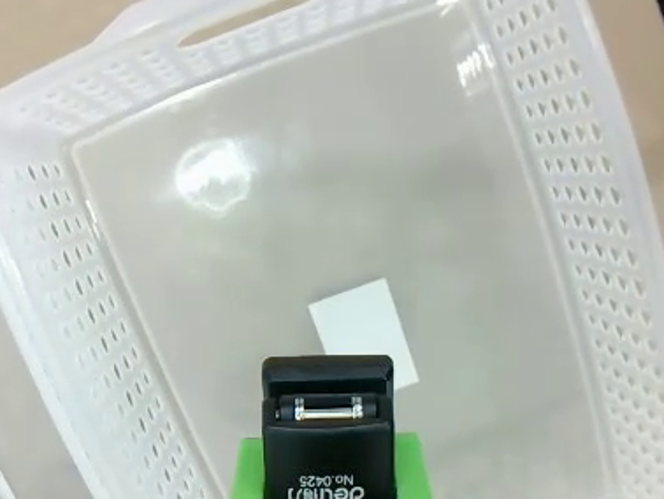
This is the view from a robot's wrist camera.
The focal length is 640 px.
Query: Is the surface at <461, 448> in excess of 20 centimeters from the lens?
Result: yes
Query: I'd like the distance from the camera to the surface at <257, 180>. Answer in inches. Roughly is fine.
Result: roughly 10 inches
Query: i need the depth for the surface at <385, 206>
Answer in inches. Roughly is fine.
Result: roughly 11 inches
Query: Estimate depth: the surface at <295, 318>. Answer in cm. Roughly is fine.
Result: roughly 27 centimeters
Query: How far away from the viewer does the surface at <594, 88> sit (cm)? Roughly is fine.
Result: roughly 20 centimeters
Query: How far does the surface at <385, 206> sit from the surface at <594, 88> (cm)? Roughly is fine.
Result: roughly 10 centimeters
